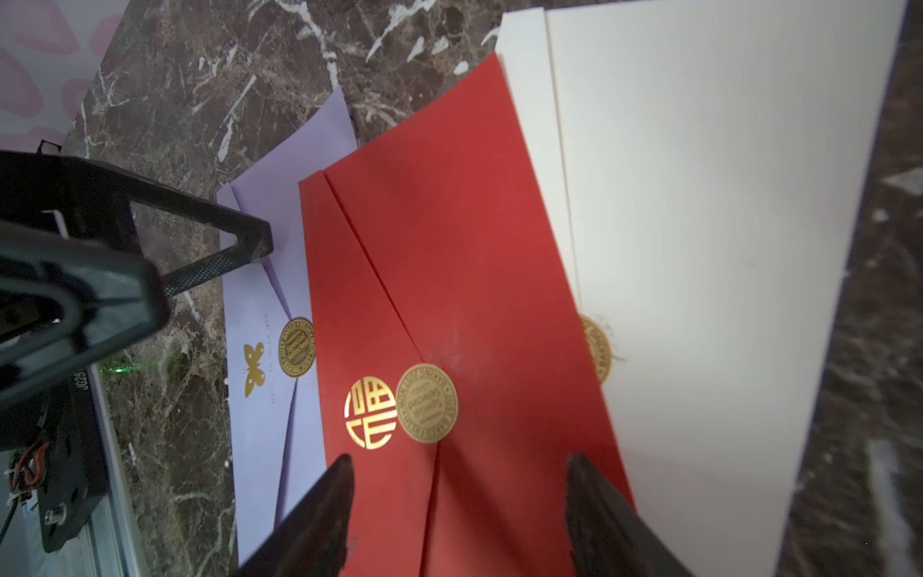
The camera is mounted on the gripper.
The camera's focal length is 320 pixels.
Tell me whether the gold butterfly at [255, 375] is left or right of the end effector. left
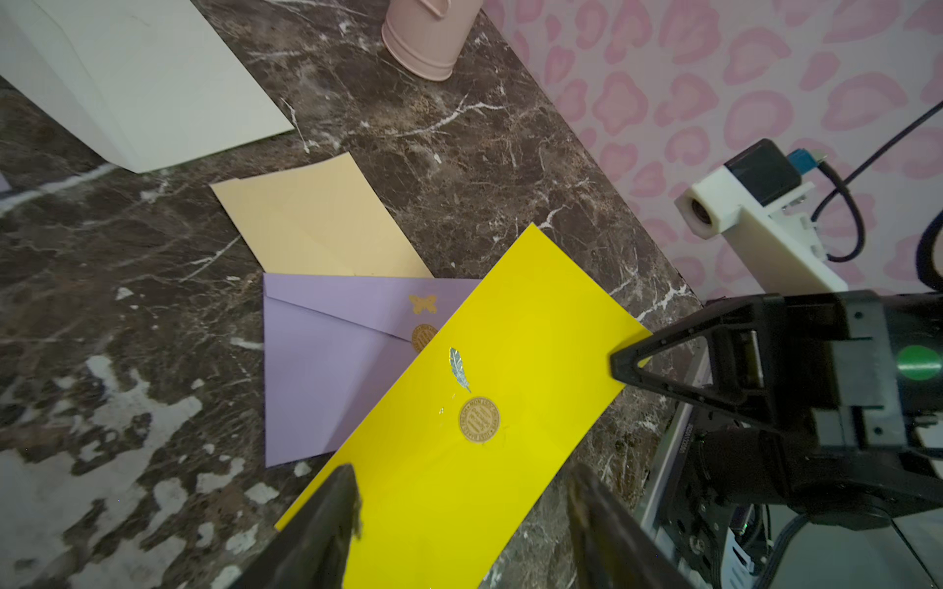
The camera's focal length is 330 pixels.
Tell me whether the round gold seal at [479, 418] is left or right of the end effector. right
